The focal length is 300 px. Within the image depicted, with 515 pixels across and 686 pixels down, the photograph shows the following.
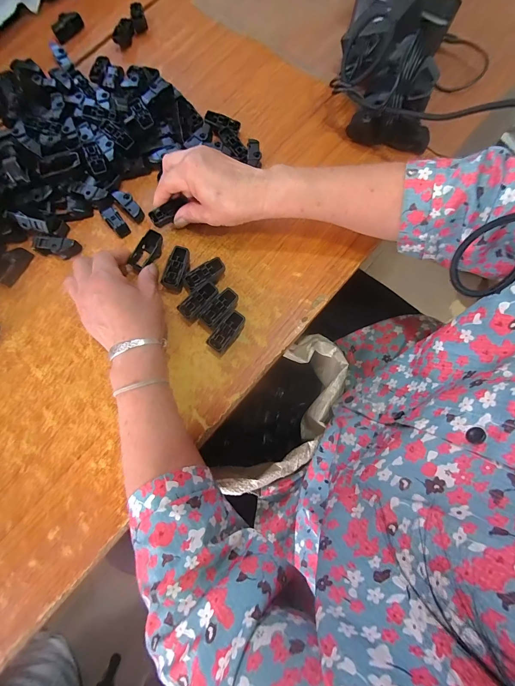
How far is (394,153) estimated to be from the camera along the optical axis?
39.8cm

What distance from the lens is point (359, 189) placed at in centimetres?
29.1

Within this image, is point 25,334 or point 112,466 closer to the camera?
point 112,466

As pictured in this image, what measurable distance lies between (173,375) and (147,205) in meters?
0.222

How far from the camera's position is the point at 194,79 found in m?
0.428

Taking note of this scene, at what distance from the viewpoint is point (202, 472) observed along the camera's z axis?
0.865ft

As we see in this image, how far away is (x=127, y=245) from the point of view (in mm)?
380

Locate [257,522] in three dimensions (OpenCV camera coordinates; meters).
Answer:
(0.000, 0.231, 0.386)

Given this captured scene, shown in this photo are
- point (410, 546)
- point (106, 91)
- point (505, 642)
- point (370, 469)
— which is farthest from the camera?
point (106, 91)

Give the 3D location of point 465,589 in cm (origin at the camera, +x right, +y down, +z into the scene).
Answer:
(10.5, 12.4, 15.0)

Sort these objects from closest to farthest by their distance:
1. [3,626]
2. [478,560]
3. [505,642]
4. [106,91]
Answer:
1. [505,642]
2. [478,560]
3. [3,626]
4. [106,91]

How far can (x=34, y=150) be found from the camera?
38.5 centimetres

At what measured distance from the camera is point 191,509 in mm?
235

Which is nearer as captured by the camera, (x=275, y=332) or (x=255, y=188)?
(x=255, y=188)

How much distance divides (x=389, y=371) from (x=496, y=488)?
0.177 m

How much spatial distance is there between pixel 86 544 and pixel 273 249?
387mm

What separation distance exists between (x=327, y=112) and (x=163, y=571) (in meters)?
0.549

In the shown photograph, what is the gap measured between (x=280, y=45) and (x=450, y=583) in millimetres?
621

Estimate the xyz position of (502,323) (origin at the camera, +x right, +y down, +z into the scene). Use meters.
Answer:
(0.195, -0.015, 0.239)

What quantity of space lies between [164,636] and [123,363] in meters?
0.205

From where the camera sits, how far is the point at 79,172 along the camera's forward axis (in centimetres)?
38.5

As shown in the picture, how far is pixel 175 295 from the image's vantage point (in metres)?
0.365

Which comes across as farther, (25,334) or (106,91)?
(106,91)
